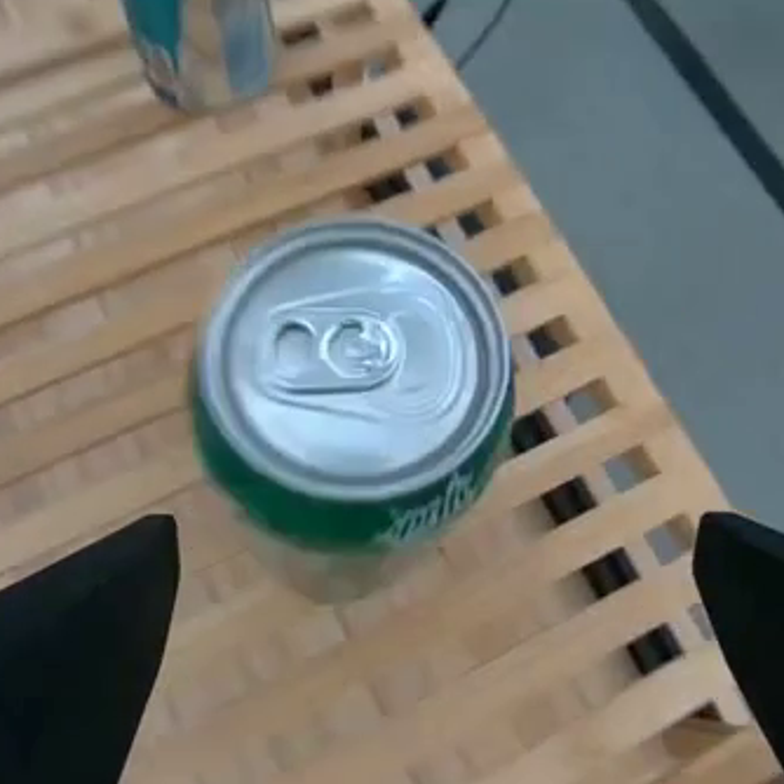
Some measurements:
Q: If a ripple spread out evenly in all directions from the camera, which object would it pass first, the green aluminium soda can at column 350, row 367 or the slim can at column 200, row 22? Format: JSON
A: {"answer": "the green aluminium soda can"}
Q: Suppose the green aluminium soda can at column 350, row 367 and the slim can at column 200, row 22 swapped spots. In the image, which side of the slim can at column 200, row 22 would the green aluminium soda can at column 350, row 367 then be on: right or left? Format: JSON
A: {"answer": "left"}
Q: If the slim can at column 200, row 22 were picked up and set down right beside the green aluminium soda can at column 350, row 367, would it have moved mostly away from the camera or toward the camera? Format: JSON
A: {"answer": "toward the camera"}
Q: If I stand where the camera is, which way do I move my hand to go from the green aluminium soda can at column 350, row 367 to the slim can at column 200, row 22, left or right? Format: JSON
A: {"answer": "left"}
Q: If your eyes travel down the frame, which of the slim can at column 200, row 22 or the green aluminium soda can at column 350, row 367 is the final one they meet? Format: JSON
A: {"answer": "the green aluminium soda can"}
